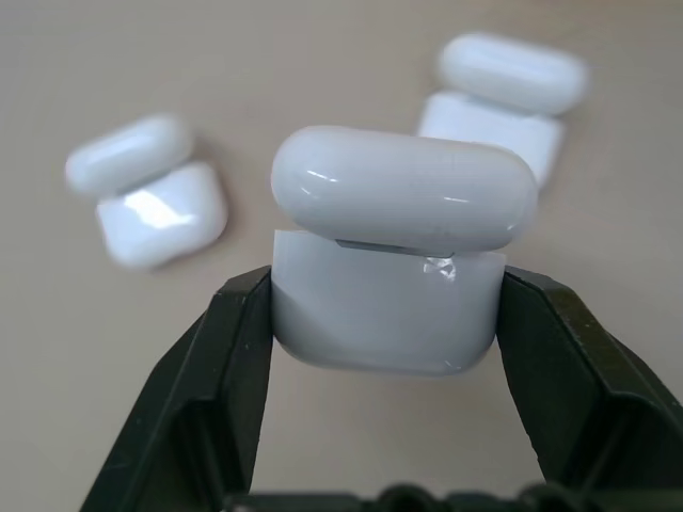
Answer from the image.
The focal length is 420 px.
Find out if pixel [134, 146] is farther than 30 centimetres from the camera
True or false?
False

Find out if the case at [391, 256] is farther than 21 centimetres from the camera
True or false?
False

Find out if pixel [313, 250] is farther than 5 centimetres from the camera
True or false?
True

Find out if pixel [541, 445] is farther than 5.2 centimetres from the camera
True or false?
True

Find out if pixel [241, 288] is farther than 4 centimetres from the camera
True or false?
True

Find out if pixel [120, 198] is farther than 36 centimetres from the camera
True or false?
False

